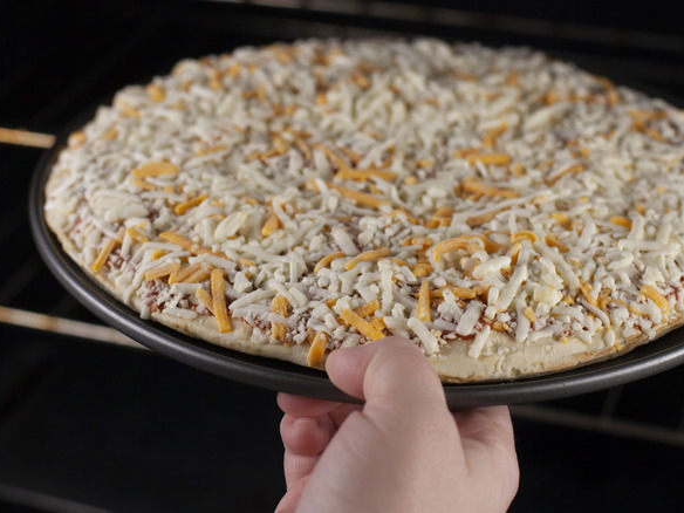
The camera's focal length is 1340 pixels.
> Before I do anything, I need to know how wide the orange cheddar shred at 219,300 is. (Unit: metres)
The orange cheddar shred at 219,300: about 0.005 m.
